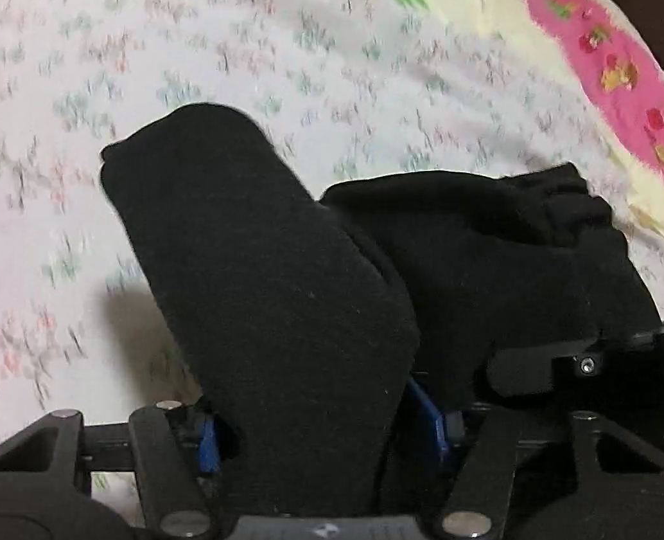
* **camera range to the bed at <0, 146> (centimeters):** 25
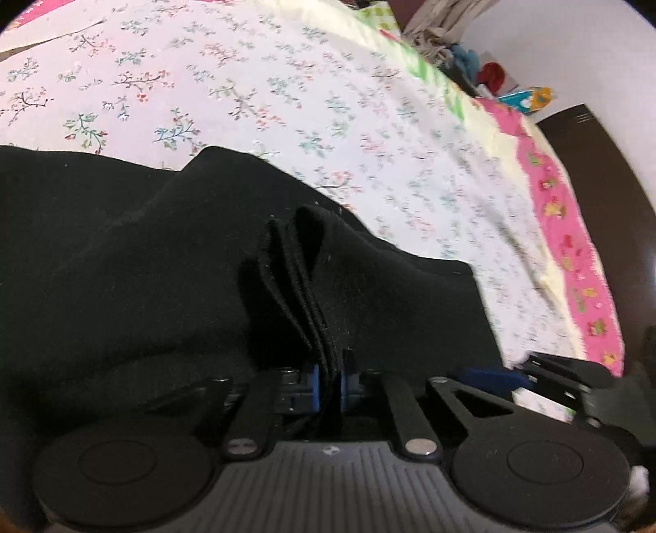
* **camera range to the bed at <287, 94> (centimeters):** 29
